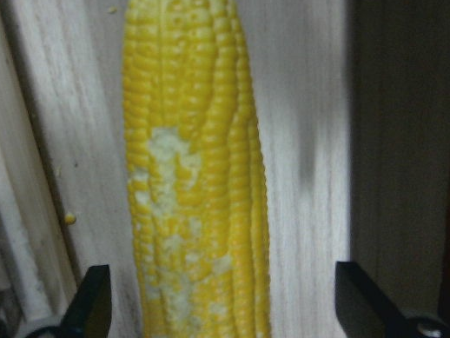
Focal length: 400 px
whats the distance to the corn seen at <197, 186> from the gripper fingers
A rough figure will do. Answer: 0.06 m.
